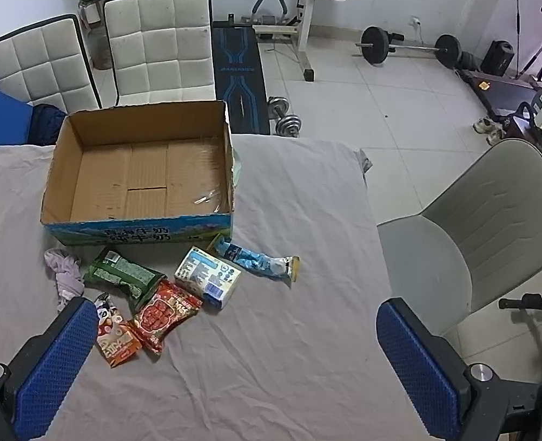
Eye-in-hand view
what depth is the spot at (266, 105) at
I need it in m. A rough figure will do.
approximately 1.69m
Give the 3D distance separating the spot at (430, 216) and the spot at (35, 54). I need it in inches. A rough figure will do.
approximately 67in
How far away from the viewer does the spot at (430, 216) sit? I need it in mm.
approximately 1186mm
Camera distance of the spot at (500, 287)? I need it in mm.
approximately 930mm
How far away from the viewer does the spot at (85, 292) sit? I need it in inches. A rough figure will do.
approximately 21in
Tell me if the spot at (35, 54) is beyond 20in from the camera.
yes
